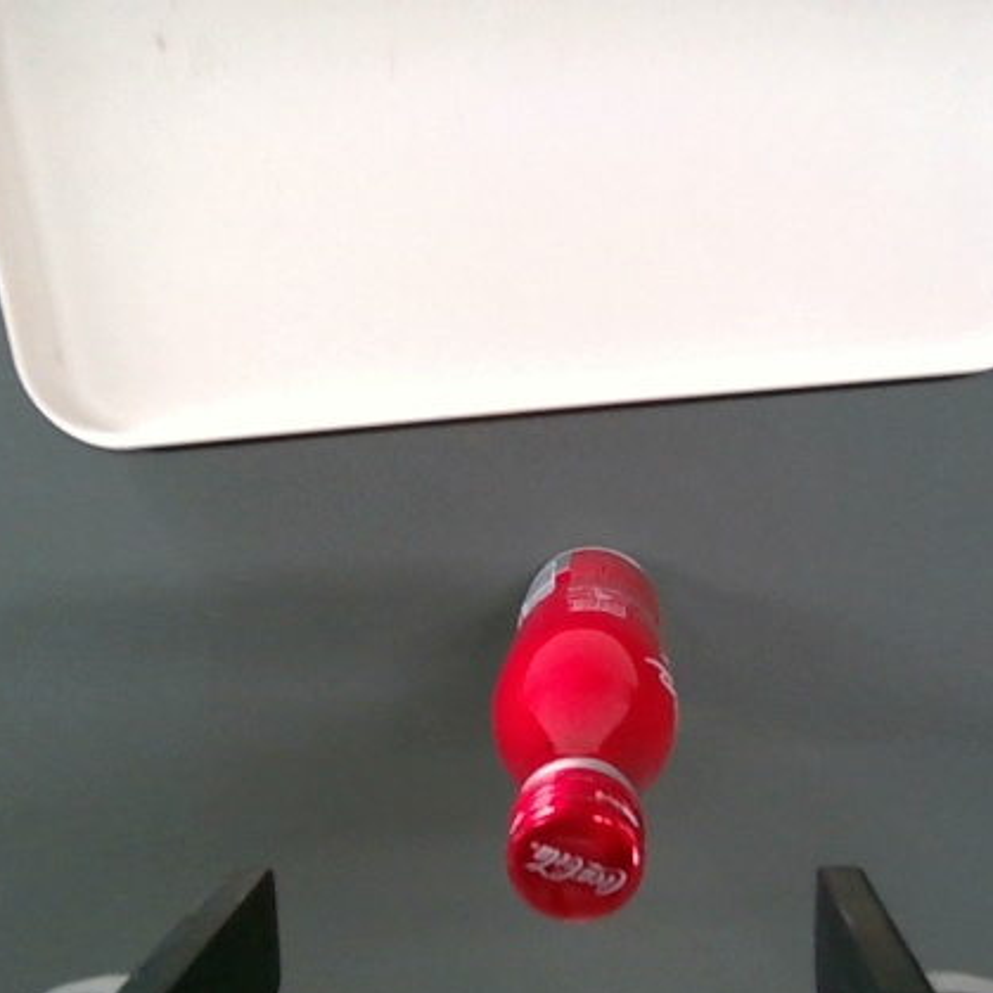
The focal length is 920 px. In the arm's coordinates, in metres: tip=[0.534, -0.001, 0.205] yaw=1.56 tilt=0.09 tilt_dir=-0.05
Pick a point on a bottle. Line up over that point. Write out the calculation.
Bottle: at (586, 700)
Spot straight below the gripper: (544, 816)
Error right in the picture ~ 0.007 m
Error up in the picture ~ 0.005 m
Picture right, in the arm's axes = (cos(yaw), sin(yaw)) = (cos(1.56), sin(1.56)) = (0.011, 1.000)
Picture up, in the arm's axes = (-sin(yaw), cos(yaw)) = (-1.000, 0.011)
Move = error right * picture right + error up * picture up = 0.007 * (0.011, 1.000) + 0.005 * (-1.000, 0.011) = (-0.005, 0.007) m
New position = tip + move = (0.534, -0.001) + (-0.005, 0.007) = (0.529, 0.006) m
Distance to move = sqrt((-0.005)**2 + 0.007**2) = 0.009 m
Lined up before moving (within 0.02 m)? 0.009 < 0.02, so yes
